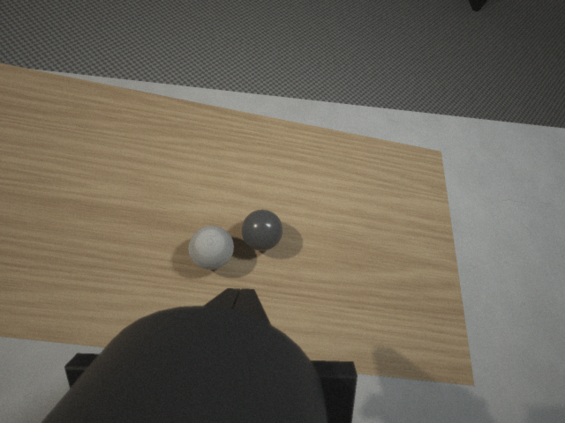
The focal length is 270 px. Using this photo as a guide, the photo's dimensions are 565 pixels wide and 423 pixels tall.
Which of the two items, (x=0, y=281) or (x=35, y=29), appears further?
(x=35, y=29)

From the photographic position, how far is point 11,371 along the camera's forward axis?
0.734 feet

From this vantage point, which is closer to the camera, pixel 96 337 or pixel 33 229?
pixel 96 337

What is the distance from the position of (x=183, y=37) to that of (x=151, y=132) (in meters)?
1.46

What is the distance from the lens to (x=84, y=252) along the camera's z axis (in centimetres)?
26.5

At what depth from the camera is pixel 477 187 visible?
37.5 cm

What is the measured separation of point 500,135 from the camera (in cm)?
42.1

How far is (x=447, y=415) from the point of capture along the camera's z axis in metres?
0.26

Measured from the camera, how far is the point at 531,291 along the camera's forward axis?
12.92 inches

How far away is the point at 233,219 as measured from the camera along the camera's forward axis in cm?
30.2

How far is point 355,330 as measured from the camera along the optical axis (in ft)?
0.91

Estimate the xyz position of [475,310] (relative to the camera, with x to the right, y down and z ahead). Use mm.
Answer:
(220, 113, 308)

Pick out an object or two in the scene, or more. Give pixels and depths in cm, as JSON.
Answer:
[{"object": "ball", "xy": [211, 248], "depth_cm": 24.4}]

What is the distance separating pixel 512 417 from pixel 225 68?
159.4cm

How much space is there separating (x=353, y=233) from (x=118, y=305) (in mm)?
254

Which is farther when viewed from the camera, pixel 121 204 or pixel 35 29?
pixel 35 29

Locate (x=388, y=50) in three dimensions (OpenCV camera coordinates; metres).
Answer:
(0.666, -1.009, 1.691)

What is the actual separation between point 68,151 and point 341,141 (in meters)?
0.33
